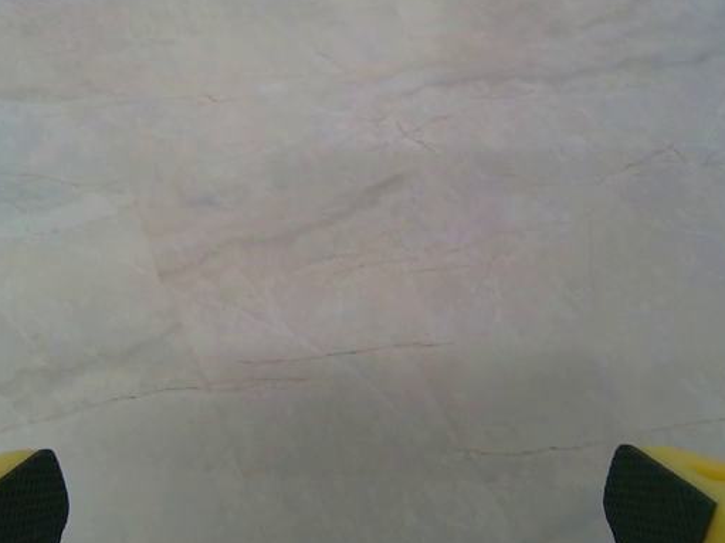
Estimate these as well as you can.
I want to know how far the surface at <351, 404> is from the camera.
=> Maybe 0.159 m.
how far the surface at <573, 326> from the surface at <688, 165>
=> roughly 0.085 m
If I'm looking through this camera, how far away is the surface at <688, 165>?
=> The depth is 0.207 m.
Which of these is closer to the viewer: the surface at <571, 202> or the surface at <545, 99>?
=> Should be the surface at <571, 202>.
